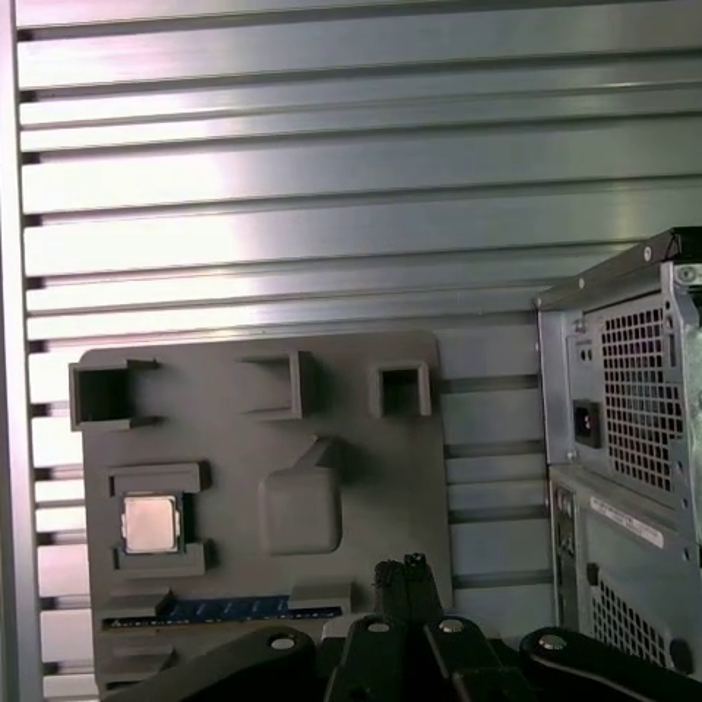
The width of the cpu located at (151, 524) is 34 mm.
